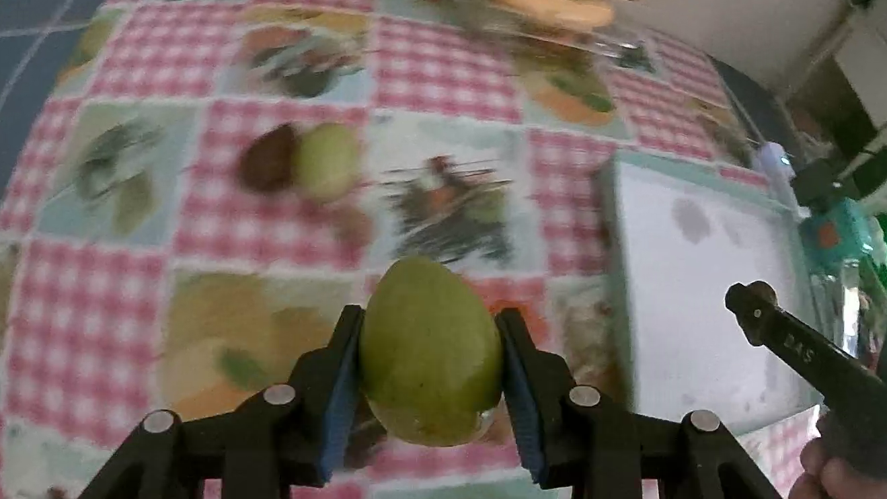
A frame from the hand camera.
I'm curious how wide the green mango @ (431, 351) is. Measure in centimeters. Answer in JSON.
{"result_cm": 3.4}
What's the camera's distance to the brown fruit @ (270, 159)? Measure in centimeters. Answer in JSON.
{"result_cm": 24.1}
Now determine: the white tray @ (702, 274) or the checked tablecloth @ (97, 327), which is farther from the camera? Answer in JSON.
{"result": "white tray"}
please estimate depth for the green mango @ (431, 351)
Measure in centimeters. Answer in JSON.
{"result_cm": 8.9}
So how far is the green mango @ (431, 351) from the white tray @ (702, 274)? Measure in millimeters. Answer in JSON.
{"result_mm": 335}
